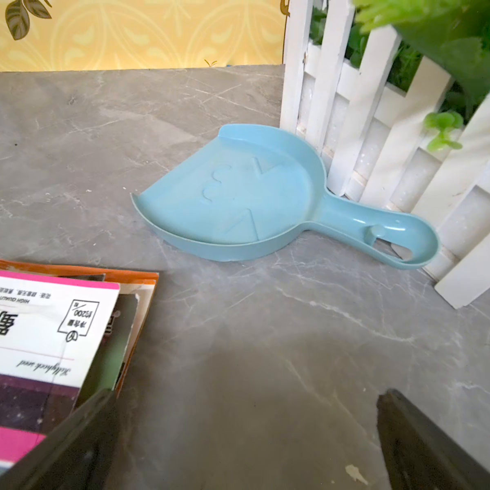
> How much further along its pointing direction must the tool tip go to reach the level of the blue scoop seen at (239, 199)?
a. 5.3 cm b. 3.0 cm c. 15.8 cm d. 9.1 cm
c.
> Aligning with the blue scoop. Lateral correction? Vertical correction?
0.2 cm left; 1.8 cm up
